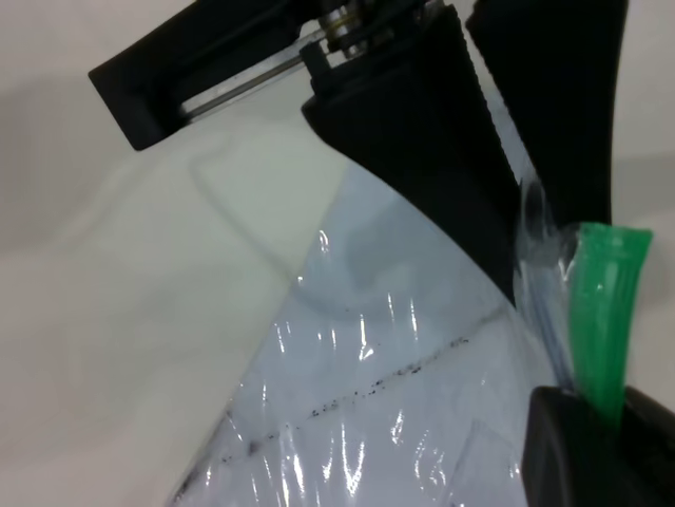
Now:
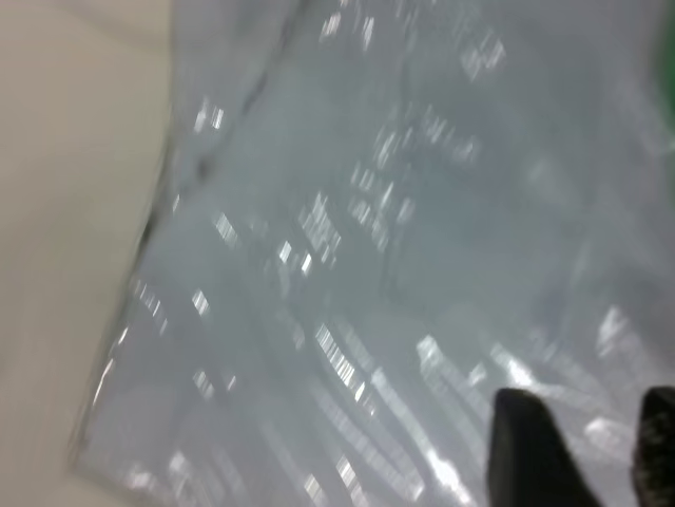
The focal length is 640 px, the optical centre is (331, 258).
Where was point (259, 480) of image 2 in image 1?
out of view
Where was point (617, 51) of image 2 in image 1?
out of view
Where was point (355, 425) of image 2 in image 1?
out of view
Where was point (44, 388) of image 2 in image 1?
[159, 439]
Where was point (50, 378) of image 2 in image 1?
[165, 431]
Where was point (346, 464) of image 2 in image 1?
out of view
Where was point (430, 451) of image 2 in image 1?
out of view
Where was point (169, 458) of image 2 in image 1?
out of view
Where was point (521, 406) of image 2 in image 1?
on the gripper
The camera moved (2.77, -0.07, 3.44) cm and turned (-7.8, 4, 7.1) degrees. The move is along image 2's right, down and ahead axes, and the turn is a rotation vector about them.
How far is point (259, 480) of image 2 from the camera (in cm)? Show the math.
In image 1: out of view, so can't triangulate
Depth by eye ≈ 24.7 cm
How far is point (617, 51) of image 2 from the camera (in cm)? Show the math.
In image 1: out of view, so can't triangulate
Depth by eye ≈ 22.5 cm
